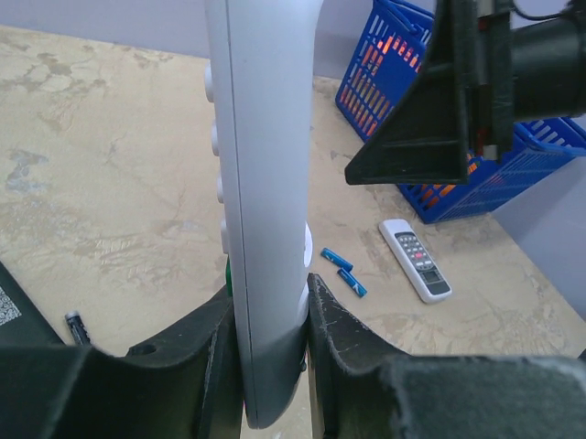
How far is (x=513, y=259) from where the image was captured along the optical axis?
656 millimetres

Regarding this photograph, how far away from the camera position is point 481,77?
0.659 ft

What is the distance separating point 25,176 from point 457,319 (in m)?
0.531

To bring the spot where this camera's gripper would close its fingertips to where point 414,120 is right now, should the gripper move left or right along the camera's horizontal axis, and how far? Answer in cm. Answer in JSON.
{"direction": "right", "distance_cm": 7.8}

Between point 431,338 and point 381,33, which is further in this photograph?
point 381,33

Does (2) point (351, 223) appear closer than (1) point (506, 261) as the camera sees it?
Yes

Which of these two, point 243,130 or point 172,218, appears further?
point 172,218

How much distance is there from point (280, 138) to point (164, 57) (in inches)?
23.95

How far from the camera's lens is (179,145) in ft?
1.516

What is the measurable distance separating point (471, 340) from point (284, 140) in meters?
0.494

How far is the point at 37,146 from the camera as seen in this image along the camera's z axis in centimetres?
36.8

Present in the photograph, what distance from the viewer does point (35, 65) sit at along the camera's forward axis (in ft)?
1.444

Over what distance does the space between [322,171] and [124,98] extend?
0.982 feet

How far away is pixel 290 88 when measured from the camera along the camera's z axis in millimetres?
63

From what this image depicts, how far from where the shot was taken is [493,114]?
20.3 cm

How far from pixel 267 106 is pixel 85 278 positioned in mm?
311

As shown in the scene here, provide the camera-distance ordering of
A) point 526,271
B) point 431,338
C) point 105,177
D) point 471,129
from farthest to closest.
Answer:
point 526,271 → point 431,338 → point 105,177 → point 471,129

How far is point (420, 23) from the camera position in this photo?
0.692m

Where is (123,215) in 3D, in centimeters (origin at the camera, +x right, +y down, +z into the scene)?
(-17.9, -0.7, 36.2)

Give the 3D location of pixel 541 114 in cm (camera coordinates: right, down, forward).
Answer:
(14.5, -6.4, 21.0)

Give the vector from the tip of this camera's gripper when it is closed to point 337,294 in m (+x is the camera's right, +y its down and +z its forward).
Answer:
(0.053, 0.061, 0.271)

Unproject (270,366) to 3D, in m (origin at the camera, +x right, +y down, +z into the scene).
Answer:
(-0.008, 0.040, 0.100)

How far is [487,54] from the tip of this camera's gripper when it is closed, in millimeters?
169

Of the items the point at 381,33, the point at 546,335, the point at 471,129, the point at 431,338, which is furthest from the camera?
the point at 381,33

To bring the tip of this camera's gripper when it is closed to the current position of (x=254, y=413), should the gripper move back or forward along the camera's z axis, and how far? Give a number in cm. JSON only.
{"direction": "back", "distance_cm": 3.9}

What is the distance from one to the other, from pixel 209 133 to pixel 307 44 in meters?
0.469

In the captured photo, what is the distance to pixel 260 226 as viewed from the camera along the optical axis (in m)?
0.076
